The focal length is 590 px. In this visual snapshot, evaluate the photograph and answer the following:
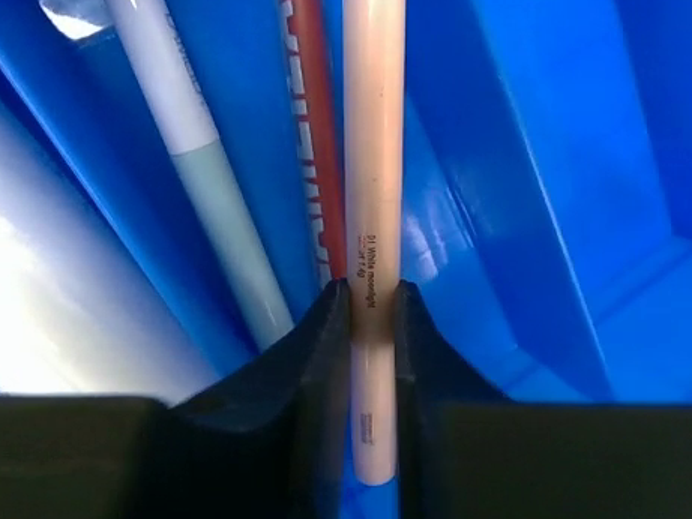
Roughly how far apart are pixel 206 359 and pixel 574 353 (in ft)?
0.350

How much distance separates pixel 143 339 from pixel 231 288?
0.041m

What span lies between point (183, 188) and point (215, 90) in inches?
1.11

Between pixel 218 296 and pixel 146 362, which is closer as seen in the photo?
pixel 146 362

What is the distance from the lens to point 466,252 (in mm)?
199

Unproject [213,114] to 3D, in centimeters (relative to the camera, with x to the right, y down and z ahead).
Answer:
(-3.6, -4.0, 16.2)

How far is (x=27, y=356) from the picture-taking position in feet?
0.414

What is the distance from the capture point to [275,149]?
0.171m

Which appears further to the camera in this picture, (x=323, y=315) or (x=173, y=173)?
(x=173, y=173)

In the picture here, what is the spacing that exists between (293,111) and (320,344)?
0.079m

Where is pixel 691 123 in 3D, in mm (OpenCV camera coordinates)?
(120, -47, 192)

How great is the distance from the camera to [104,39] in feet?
0.488

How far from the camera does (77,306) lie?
12.9cm

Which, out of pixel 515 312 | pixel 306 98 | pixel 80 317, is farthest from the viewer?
pixel 515 312

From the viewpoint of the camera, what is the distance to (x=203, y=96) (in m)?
0.160

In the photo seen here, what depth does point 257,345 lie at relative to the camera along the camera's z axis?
179 mm

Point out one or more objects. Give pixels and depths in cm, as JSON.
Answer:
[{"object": "blue divided plastic bin", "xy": [533, 89], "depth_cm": 19.1}, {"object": "thin pale pink pencil", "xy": [371, 134], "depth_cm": 11.9}, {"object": "red pencil", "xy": [305, 119], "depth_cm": 15.6}]

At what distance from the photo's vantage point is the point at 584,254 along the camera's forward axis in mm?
218
